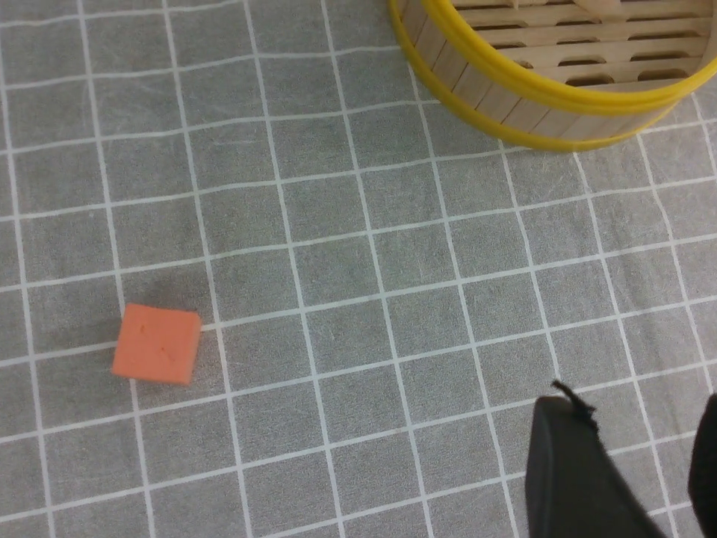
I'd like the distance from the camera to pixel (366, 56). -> It's 44.3 cm away.
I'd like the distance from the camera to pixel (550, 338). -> It's 41.8 cm away.
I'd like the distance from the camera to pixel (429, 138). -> It's 43.5 cm away.
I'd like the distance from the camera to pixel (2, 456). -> It's 35.6 cm away.
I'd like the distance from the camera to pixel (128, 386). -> It's 37.3 cm away.
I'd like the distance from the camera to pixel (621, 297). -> It's 43.3 cm away.
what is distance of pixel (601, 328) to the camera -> That's 42.6 cm.
